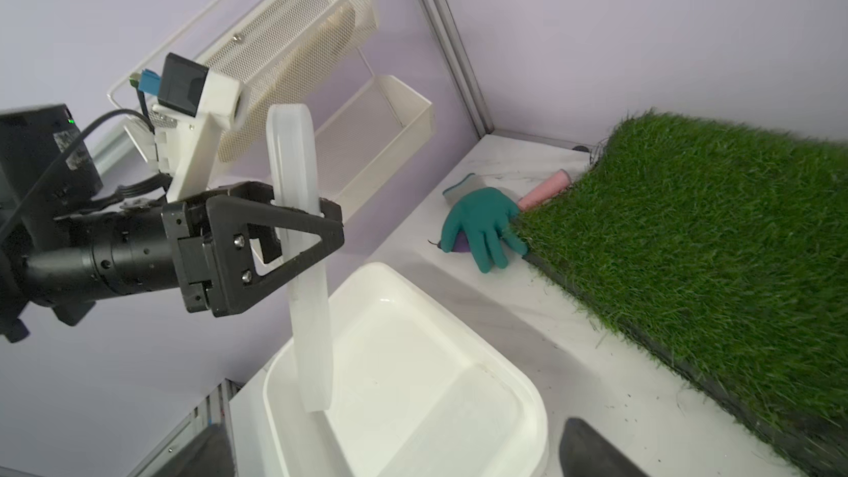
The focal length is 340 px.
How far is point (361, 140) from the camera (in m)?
0.587
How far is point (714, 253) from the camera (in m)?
0.335
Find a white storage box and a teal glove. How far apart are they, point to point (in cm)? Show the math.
White storage box: pixel (404, 473), depth ≈ 37.0 cm
Teal glove: pixel (483, 211), depth ≈ 54.0 cm
Offset across the image ≈ 30.7 cm
Depth offset = 54.0 - 37.0 = 17.0 cm
Distance = √(offset across the image² + depth offset²) = √(30.7² + 17.0²) = 35.1 cm
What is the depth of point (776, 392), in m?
0.260
